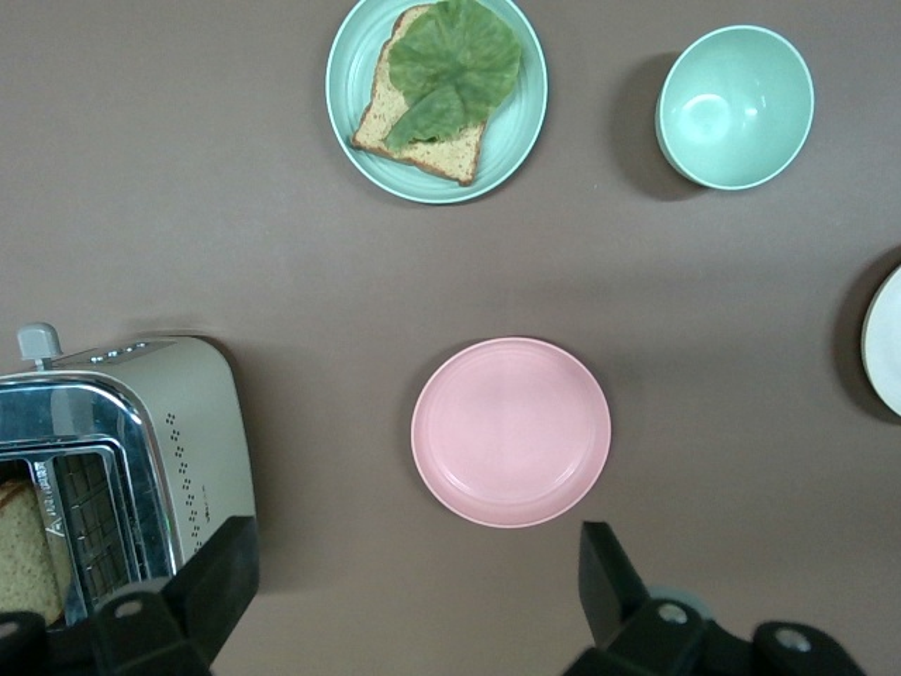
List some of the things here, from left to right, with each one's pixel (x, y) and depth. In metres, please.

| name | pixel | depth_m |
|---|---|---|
| silver toaster | [134, 452] | 0.379 |
| bread slice | [456, 158] | 0.497 |
| green lettuce leaf | [456, 62] | 0.479 |
| pink plate | [507, 433] | 0.562 |
| mint green plate | [513, 130] | 0.508 |
| mint green bowl | [735, 107] | 0.506 |

